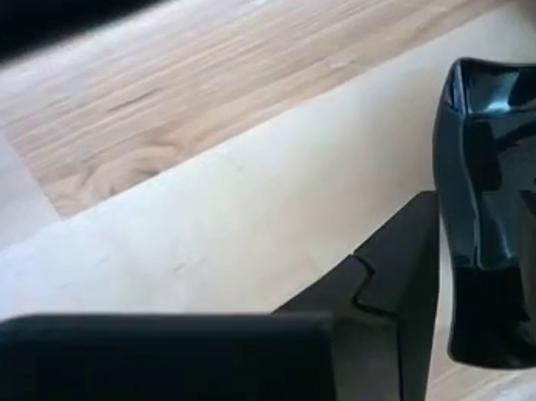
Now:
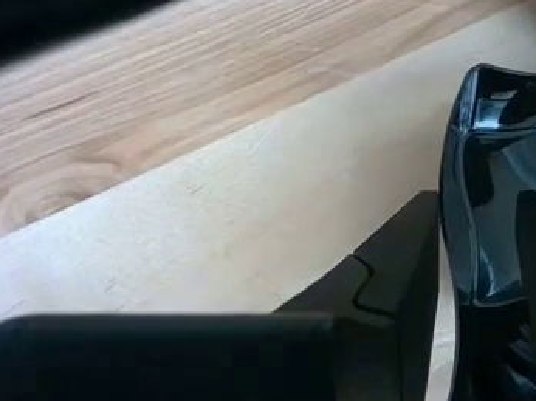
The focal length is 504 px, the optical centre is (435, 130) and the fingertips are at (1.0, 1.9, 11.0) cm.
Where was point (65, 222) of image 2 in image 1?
[141, 193]
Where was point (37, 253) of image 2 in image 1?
[121, 218]
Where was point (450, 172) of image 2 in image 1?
[448, 150]
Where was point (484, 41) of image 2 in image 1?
[480, 35]
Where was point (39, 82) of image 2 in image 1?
[117, 81]
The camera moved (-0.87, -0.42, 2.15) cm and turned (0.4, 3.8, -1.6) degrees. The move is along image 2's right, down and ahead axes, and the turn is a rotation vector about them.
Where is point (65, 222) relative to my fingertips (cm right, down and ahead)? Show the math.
Same point in image 1: (141, 193)
Lens distortion: small
With the camera's turn undone = (141, 193) rotated by (-0.4, -3.8, 1.6) degrees = (92, 190)
Disparity in y = 190 - 222 = -32 px
Pixels from centre = 190 - 130 = 60 px
Depth = (focal length * move down - pixels from centre * move ahead) / disparity = (504 * (-0.42) - 60 * 2.15) / (-32) = (-211.68 - 129) / (-32) = -340.68 / (-32) = 10.6 cm
Right of the camera: about -7.9 cm
Down from the camera: about 2.0 cm
Offset = (right, down, depth) - fingertips = (-7.9, 2.0, 10.6) - (1.0, 1.9, 11.0) = (-8.9, 0.1, -0.4) cm
Is that point where the fingertips would close? no
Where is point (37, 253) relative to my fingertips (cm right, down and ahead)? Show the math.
Same point in image 1: (121, 218)
Lens distortion: small
With the camera's turn undone = (121, 218) rotated by (-0.4, -3.8, 1.6) degrees = (70, 216)
Disparity in y = 216 - 253 = -37 px
Pixels from centre = 216 - 130 = 86 px
Depth = (focal length * move down - pixels from centre * move ahead) / disparity = (504 * (-0.42) - 86 * 2.15) / (-37) = (-211.68 - 184.9) / (-37) = -396.58 / (-37) = 10.7 cm
Right of the camera: about -8.6 cm
Down from the camera: about 2.7 cm
Offset = (right, down, depth) - fingertips = (-8.6, 2.7, 10.7) - (1.0, 1.9, 11.0) = (-9.6, 0.8, -0.3) cm
Is that point where the fingertips would close? no
